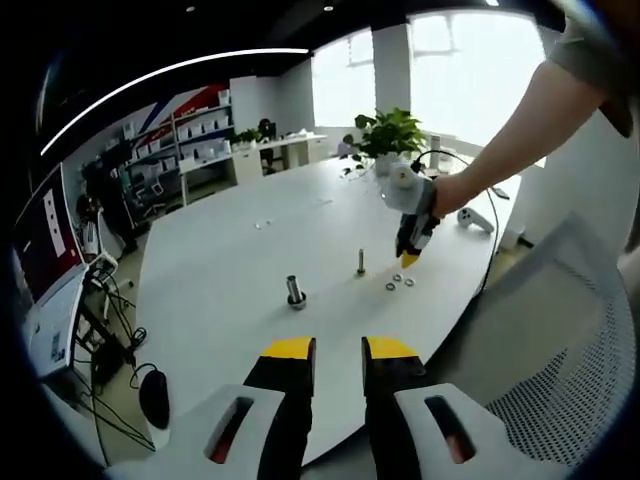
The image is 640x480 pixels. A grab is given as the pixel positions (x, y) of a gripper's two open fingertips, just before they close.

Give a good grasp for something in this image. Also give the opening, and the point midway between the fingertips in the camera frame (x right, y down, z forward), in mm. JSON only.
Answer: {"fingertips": [[279, 296], [309, 286]], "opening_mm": 56, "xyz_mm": [-71, 84, 363]}

